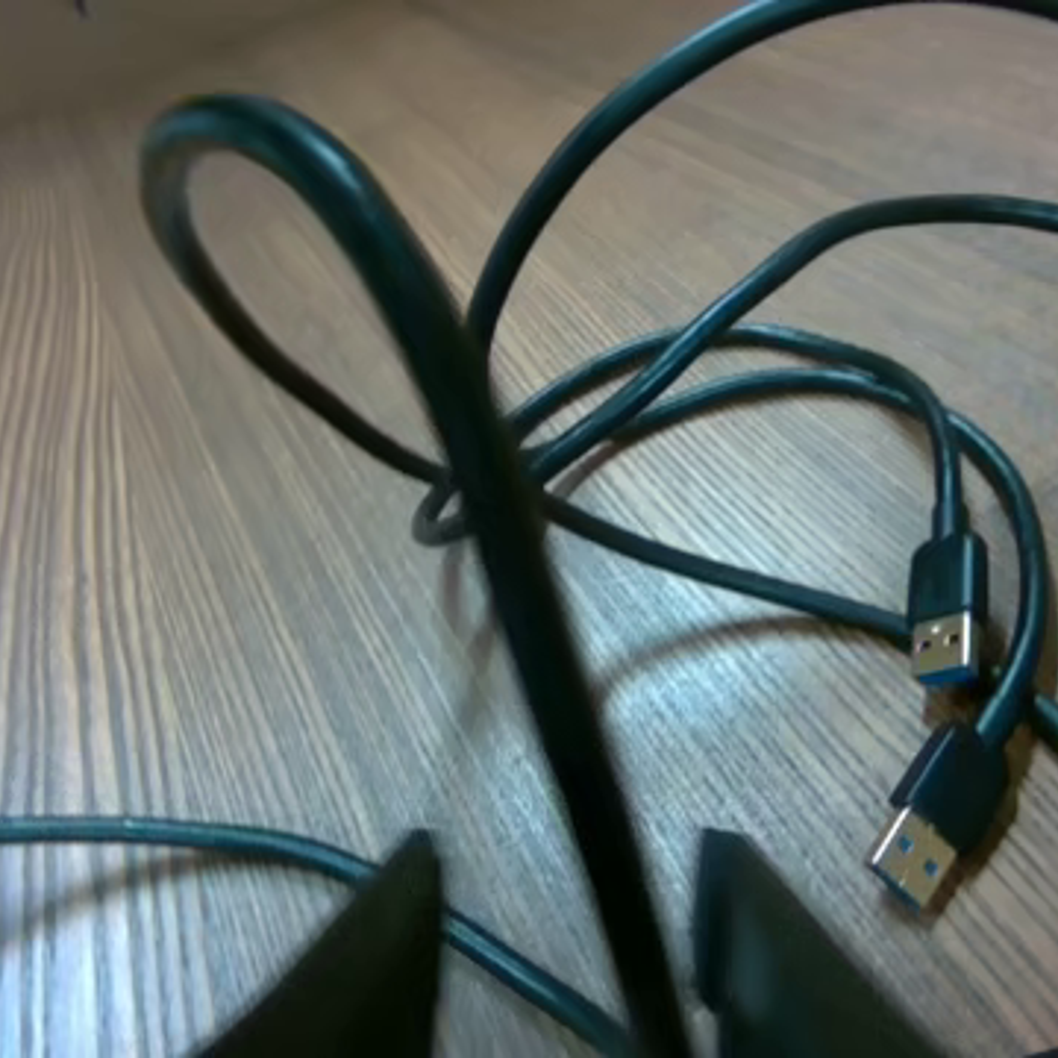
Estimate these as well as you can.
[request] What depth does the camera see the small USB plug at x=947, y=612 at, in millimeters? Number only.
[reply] 183
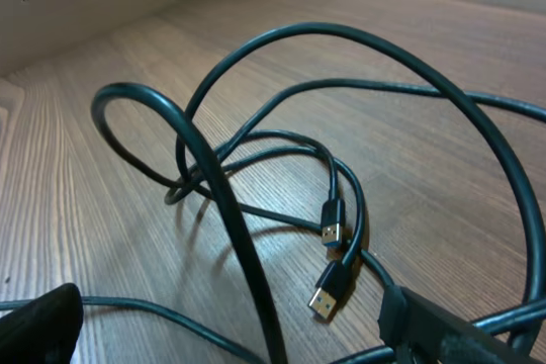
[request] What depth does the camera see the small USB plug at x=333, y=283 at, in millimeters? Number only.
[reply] 181
